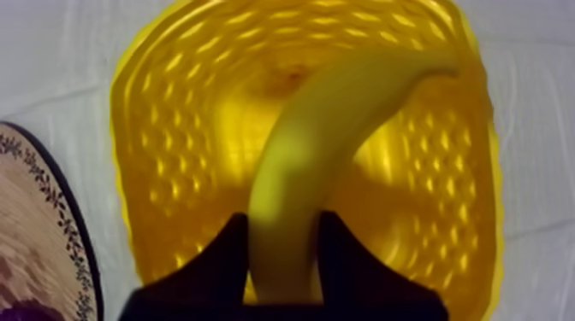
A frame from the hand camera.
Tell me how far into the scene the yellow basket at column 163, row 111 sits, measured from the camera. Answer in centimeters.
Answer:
Roughly 17.9 cm.
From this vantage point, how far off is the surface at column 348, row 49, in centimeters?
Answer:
Roughly 22.1 cm.
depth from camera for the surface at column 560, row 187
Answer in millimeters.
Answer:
Roughly 233 mm.
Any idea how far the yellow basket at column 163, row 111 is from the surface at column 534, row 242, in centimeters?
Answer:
Roughly 30.9 cm.
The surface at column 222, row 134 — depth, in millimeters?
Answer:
Roughly 240 mm.
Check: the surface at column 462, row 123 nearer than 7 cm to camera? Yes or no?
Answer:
No.
